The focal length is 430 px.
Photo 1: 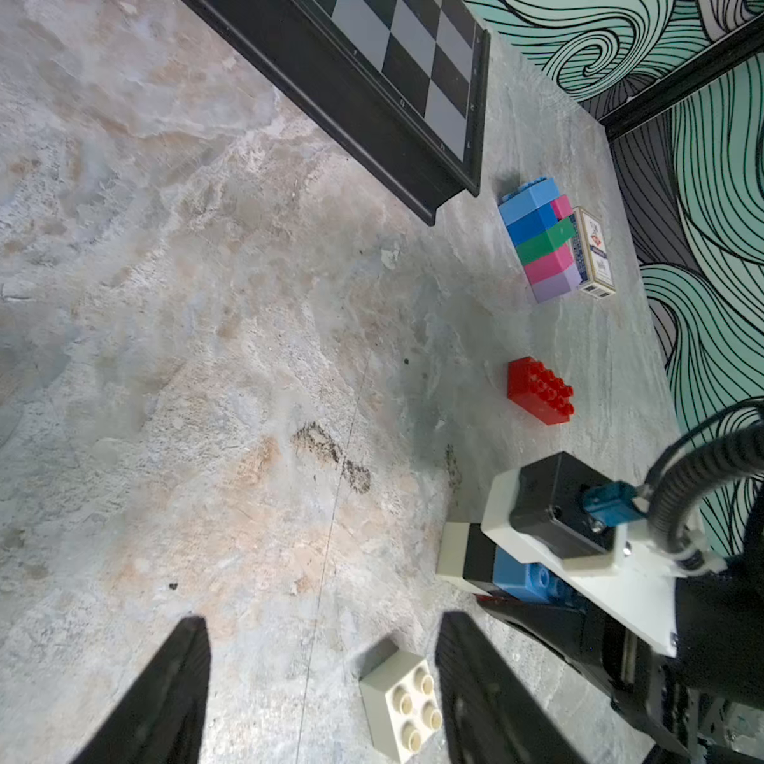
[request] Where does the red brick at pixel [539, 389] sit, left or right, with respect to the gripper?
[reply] right
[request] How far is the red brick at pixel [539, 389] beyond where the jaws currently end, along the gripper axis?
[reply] 24.7 centimeters
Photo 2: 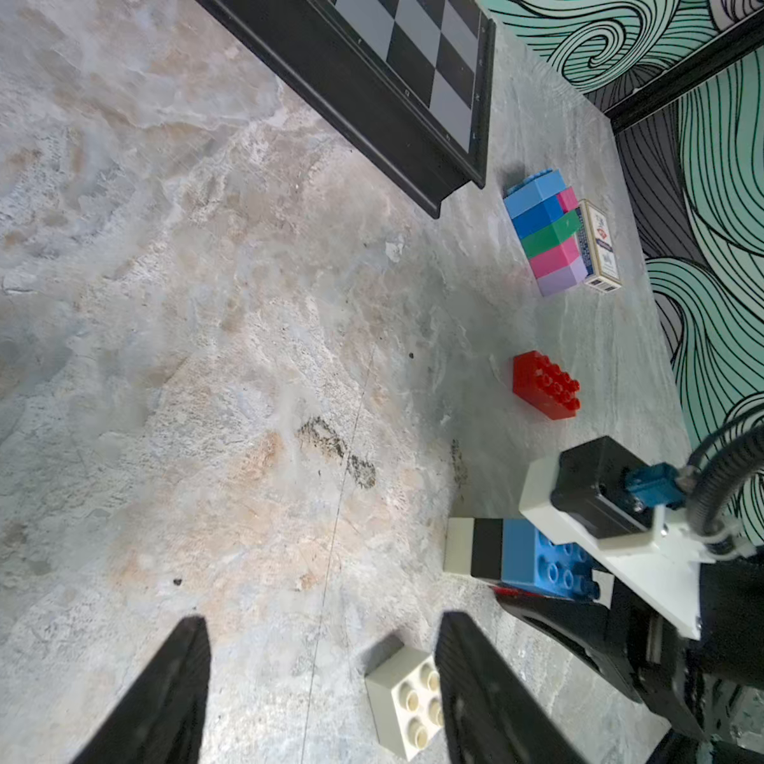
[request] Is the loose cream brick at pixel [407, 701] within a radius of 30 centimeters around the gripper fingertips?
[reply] yes
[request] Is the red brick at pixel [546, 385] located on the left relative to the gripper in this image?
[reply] no
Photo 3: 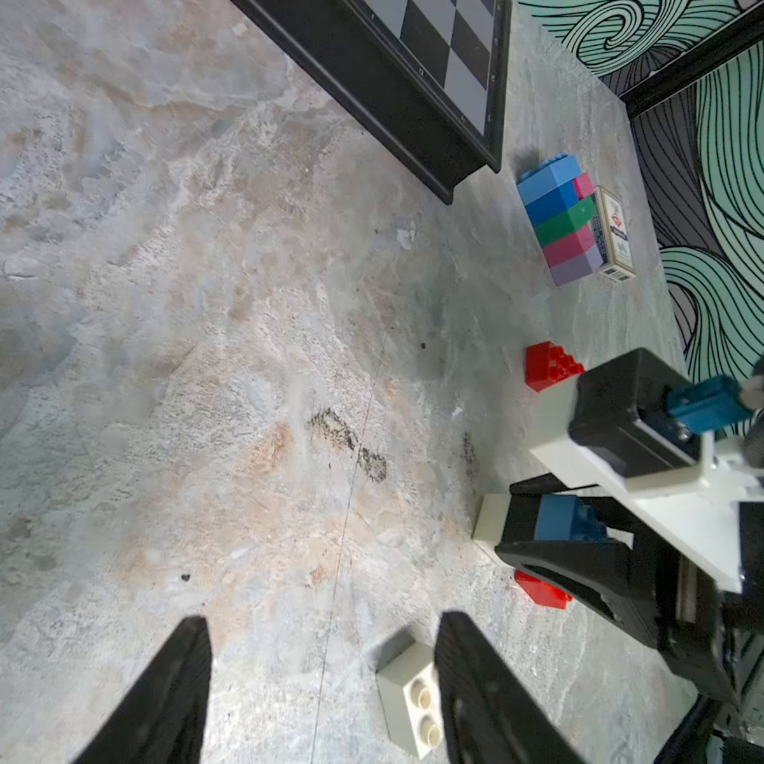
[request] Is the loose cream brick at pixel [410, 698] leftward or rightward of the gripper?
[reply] right
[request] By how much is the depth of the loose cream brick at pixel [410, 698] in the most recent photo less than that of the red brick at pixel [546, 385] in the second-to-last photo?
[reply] 14.8 centimeters
